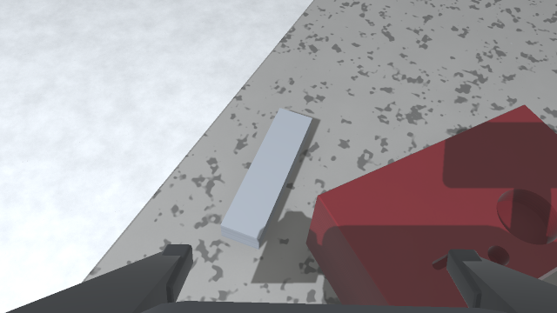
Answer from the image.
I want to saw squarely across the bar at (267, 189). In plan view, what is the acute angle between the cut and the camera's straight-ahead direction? ~70°
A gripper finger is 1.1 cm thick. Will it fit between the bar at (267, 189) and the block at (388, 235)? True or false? True
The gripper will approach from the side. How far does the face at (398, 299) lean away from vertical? ~90°
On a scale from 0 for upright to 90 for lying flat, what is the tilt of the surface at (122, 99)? ~90°
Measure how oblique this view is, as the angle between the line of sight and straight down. ~36°
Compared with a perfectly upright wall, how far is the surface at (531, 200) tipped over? ~0°
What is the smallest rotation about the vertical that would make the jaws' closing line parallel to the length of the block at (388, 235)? ~30°
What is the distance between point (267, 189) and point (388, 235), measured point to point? ~7.9 cm
